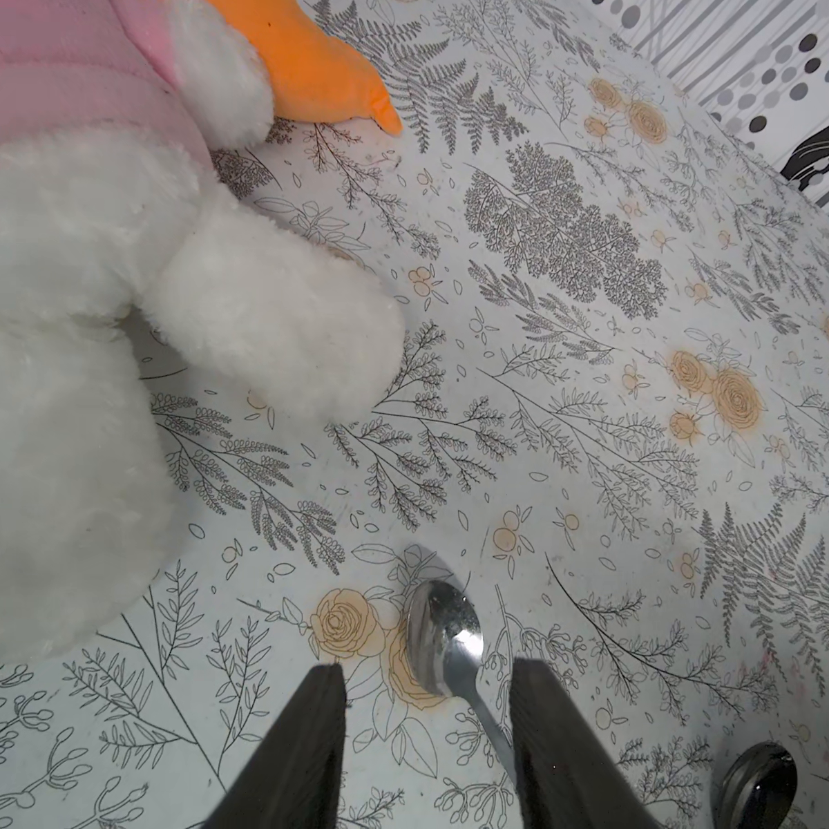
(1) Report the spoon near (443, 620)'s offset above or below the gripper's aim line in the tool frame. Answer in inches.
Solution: down by 3 inches
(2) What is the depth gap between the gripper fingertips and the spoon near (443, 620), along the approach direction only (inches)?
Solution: 3 inches
